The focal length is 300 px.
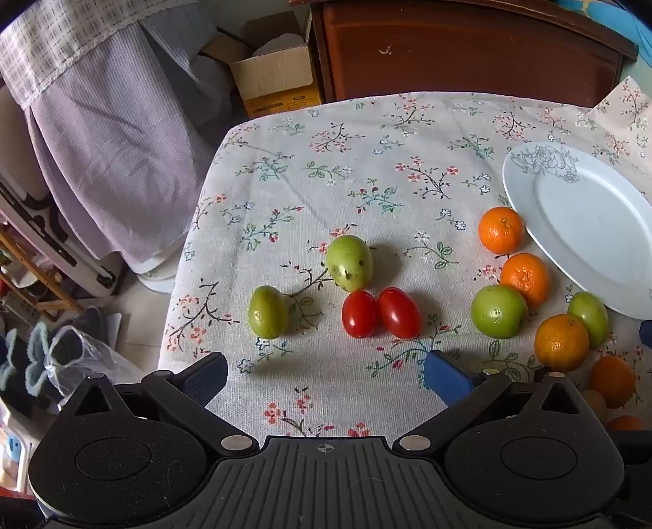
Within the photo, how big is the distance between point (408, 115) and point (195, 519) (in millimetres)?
357

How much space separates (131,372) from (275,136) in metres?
0.429

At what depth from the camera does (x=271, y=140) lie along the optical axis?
0.971 ft

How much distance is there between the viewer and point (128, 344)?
56.9cm

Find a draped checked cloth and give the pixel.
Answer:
[61,40]

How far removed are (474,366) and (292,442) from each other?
12.3 cm

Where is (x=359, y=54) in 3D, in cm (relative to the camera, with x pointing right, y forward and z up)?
(3.6, 26.9, 25.3)

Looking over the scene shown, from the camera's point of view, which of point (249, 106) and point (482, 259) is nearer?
point (482, 259)

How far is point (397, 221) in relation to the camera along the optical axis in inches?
8.34

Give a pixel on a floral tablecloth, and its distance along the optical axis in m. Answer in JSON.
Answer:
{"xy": [367, 171], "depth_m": 0.248}

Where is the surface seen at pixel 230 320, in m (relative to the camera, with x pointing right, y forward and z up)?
(-0.060, 0.183, -0.025)

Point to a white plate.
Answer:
(591, 228)

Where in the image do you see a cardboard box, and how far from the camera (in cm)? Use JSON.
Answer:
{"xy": [273, 77], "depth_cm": 38.9}

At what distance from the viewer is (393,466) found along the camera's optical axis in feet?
0.173

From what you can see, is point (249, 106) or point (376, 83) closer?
point (376, 83)

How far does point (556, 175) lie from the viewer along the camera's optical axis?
213mm

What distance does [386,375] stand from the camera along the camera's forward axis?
0.498ft

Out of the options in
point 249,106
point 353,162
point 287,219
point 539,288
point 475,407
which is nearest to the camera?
point 475,407

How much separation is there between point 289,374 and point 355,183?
0.161m

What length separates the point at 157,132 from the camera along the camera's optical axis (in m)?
0.363

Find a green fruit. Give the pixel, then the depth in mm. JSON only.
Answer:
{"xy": [349, 263], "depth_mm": 169}

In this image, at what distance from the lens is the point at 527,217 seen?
0.589 ft
